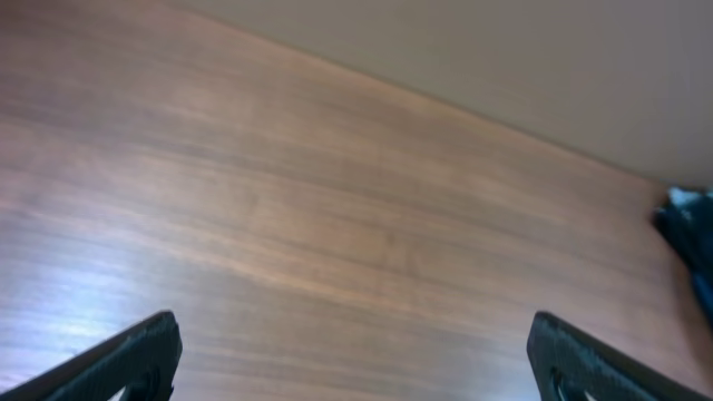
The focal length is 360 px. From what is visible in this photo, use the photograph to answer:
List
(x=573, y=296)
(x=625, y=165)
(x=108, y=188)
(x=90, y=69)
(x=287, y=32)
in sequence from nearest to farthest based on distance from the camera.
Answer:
1. (x=108, y=188)
2. (x=90, y=69)
3. (x=573, y=296)
4. (x=287, y=32)
5. (x=625, y=165)

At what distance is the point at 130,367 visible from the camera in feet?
0.25

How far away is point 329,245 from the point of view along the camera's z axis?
0.42 metres

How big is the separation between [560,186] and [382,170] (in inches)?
12.84

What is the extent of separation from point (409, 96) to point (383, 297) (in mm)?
352

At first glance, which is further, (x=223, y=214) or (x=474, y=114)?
(x=474, y=114)

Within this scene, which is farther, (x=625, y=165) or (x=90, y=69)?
(x=625, y=165)

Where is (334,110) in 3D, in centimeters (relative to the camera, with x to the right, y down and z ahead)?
(-3.4, -13.5, 53.8)

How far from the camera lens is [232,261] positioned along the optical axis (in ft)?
1.24

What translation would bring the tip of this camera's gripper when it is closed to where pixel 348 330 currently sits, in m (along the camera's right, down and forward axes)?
(-0.009, 0.101, 0.284)

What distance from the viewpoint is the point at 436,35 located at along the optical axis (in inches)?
20.74

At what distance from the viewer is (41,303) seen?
311 mm

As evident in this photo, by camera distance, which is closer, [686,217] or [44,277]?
[44,277]

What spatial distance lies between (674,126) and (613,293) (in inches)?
12.42

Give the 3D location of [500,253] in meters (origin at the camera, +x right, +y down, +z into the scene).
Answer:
(0.196, 0.071, 0.494)

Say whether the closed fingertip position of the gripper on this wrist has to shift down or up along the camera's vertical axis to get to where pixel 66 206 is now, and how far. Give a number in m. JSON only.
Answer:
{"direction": "up", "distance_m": 0.029}

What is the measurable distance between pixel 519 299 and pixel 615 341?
5.84 inches

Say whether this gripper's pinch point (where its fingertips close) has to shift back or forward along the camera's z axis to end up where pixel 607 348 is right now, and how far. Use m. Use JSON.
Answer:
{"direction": "back", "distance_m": 0.023}

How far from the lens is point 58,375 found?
6.2cm

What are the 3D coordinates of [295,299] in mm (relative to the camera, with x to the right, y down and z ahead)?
(-65, 102, 379)

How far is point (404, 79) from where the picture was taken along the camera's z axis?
1.971 ft

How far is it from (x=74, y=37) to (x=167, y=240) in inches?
12.64

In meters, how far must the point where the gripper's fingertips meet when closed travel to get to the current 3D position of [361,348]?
0.30

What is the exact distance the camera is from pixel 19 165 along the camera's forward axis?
36.5 centimetres

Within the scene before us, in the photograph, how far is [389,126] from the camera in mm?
556

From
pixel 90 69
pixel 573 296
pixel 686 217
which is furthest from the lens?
pixel 686 217

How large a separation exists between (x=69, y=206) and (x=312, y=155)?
10.57 inches
